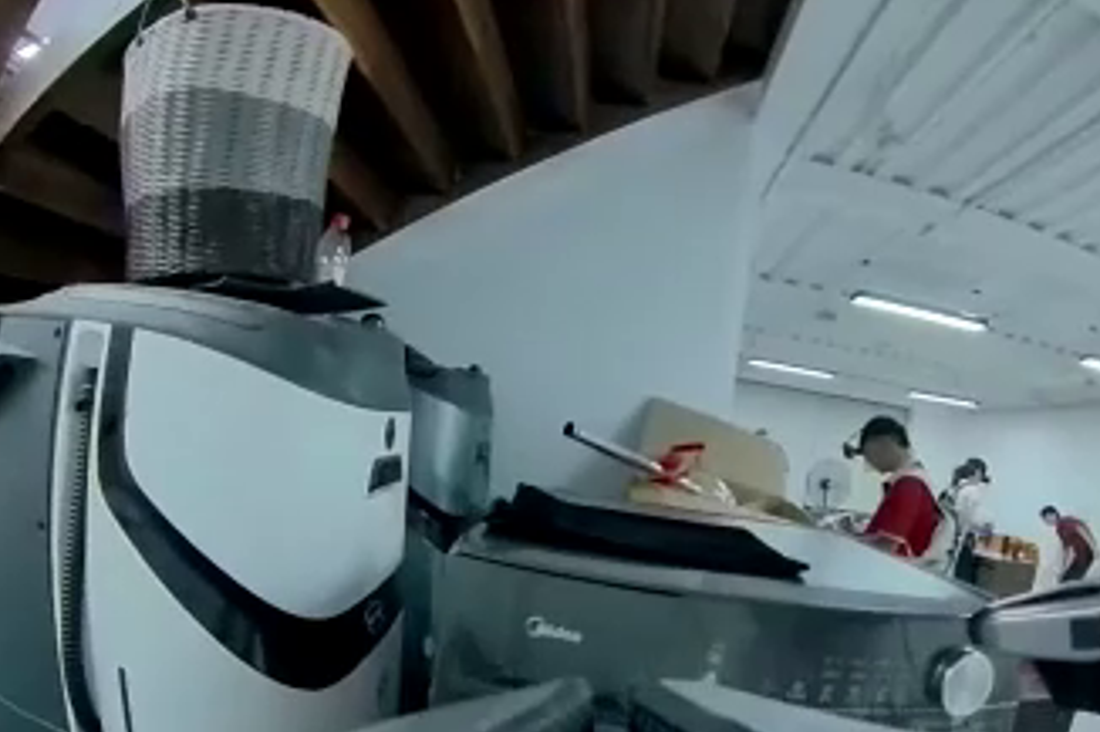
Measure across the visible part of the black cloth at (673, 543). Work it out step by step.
Actual size ≈ 34.5 cm
Edges: (493, 508), (804, 570)
Apparent size = sqrt((804 - 493)^2 + (570 - 508)^2) = 317 px
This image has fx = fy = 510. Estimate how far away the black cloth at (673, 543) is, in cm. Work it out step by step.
Depth = focal length * actual size / apparent size = 510 * 34.5 / 317 = 55.5 cm
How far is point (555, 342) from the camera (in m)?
1.913
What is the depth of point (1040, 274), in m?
3.112
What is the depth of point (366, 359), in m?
0.709
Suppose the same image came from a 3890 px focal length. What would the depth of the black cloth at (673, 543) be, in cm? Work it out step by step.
Depth = focal length * actual size / apparent size = 3890 * 34.5 / 317 = 423.4 cm
